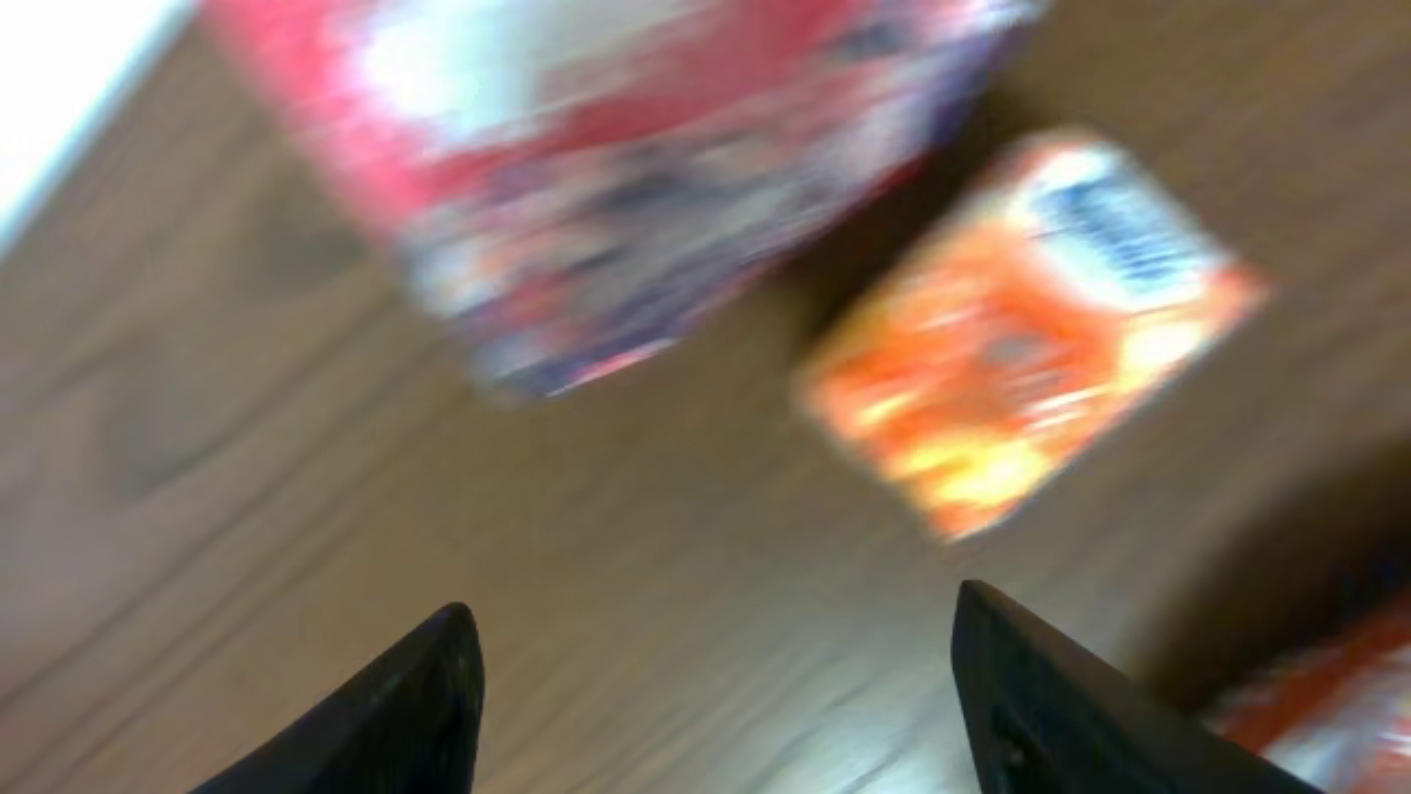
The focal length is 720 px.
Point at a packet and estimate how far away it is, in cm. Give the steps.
Position in the image: (1070, 290)
Opposite edges: (928, 238), (1112, 422)
Apparent span = sqrt((1112 - 928)^2 + (422 - 238)^2) = 260 px
True span: about 5.1 cm
Depth = focal length * true span / apparent span = 720 * 5.1 / 260 = 14.1 cm
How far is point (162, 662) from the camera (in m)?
0.229
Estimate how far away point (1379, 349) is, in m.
0.151
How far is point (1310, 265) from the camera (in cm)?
15.4
